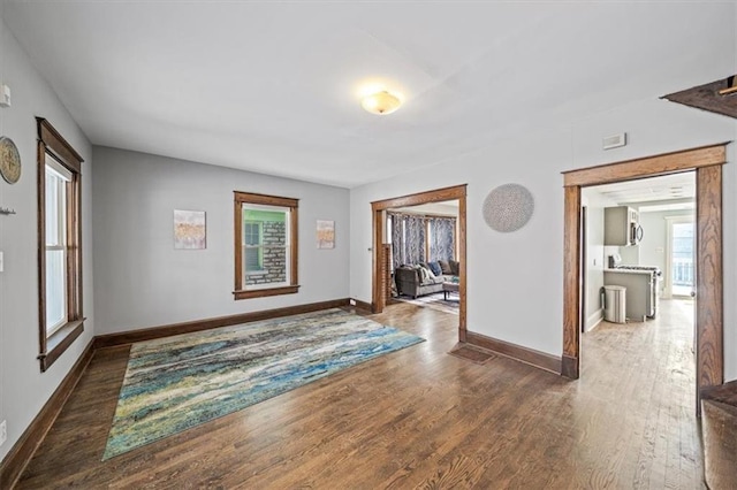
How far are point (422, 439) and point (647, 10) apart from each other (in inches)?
112

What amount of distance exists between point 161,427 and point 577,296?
12.5 ft

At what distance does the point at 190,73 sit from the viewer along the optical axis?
6.90 ft

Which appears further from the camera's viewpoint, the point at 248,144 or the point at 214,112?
the point at 248,144

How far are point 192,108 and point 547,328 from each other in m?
4.19

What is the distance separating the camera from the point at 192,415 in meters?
2.30

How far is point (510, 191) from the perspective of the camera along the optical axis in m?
3.46

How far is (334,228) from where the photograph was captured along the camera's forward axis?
6.12m

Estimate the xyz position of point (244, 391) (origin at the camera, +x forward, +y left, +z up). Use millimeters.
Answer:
(2670, 1137, -1349)

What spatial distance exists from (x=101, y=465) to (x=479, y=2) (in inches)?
135

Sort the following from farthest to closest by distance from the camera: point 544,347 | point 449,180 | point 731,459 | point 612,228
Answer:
1. point 612,228
2. point 449,180
3. point 544,347
4. point 731,459

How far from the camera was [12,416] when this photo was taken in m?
1.69

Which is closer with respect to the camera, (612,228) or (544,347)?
(544,347)

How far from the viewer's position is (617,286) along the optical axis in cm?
509

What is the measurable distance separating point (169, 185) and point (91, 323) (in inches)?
79.7

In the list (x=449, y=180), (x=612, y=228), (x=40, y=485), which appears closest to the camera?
(x=40, y=485)

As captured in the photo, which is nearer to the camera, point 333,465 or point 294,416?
point 333,465

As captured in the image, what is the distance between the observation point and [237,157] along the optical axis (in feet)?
13.6

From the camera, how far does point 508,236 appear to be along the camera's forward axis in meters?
3.50

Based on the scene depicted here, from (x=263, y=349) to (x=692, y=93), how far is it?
4840mm

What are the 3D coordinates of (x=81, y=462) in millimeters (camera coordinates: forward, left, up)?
(1810, 1789, -1359)

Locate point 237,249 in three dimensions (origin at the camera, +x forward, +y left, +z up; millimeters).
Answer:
(4828, 2172, -67)

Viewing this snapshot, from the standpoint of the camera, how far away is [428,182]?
4594mm
